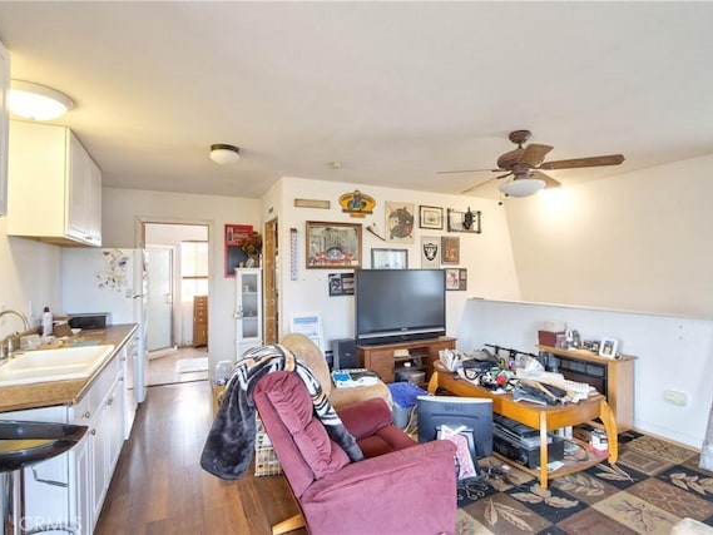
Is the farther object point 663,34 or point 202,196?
point 202,196

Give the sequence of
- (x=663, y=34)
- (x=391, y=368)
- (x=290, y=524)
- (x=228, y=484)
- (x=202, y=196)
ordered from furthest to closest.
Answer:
(x=202, y=196), (x=391, y=368), (x=228, y=484), (x=290, y=524), (x=663, y=34)

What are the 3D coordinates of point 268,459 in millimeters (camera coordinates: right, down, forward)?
(-627, 1385, 2704)

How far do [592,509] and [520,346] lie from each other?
2335 mm

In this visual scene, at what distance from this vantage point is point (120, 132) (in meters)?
2.80

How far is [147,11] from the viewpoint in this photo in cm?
150

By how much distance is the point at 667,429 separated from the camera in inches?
121

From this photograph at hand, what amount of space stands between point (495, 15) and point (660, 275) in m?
3.60

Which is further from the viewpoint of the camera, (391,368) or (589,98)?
(391,368)

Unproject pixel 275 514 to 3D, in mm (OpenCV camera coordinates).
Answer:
(-487, 1491, 2260)

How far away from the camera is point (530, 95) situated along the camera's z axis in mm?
2152

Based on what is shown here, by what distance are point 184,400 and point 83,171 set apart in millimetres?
2644

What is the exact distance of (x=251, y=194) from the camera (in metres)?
5.11

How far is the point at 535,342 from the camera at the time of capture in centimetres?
420

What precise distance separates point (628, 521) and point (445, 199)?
12.5ft

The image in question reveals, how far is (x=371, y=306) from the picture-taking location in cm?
418

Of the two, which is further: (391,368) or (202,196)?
(202,196)

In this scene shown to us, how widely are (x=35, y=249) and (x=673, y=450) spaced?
5402mm

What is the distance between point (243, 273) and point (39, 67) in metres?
3.25

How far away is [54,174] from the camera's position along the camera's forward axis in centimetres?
261

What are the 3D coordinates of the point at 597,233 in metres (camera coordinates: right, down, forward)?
(2.81, -0.39, 4.18)

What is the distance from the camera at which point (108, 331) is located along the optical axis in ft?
11.5

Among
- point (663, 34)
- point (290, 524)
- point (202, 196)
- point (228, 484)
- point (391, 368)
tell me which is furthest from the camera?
point (202, 196)
